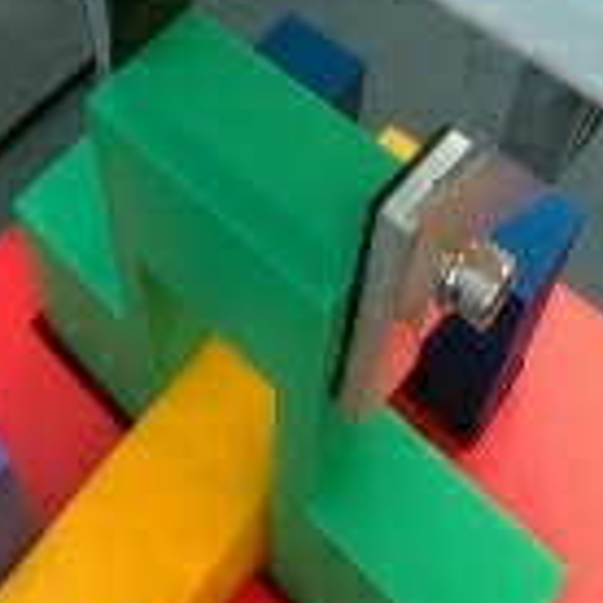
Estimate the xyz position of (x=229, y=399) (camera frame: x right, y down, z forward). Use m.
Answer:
(-0.020, 0.020, 0.188)

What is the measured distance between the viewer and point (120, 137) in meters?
0.136

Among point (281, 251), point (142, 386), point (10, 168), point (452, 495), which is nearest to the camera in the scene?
point (281, 251)

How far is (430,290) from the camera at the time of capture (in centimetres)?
11.6

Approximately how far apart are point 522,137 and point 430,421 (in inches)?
5.14

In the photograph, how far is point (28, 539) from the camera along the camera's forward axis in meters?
0.166

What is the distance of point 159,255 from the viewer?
149mm

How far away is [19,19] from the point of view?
0.348 meters

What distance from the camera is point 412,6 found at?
1.375 feet

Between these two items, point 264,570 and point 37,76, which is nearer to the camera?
point 264,570

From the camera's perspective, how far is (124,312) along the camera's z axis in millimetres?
178

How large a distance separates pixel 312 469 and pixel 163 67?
71 millimetres

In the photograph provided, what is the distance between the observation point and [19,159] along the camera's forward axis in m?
0.344

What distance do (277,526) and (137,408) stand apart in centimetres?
5.8

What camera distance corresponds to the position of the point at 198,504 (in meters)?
0.172

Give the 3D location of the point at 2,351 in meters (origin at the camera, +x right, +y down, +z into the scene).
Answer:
(-0.102, 0.012, 0.223)

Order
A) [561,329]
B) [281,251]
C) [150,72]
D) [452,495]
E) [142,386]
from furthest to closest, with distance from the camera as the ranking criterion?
[561,329] → [142,386] → [452,495] → [150,72] → [281,251]

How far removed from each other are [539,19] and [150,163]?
0.083 m

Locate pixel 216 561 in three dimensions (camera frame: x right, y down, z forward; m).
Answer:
(-0.021, 0.049, 0.167)

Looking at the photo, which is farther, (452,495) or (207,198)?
(452,495)

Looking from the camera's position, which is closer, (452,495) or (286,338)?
(286,338)

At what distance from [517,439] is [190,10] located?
0.139 metres

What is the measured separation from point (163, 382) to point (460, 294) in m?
0.101
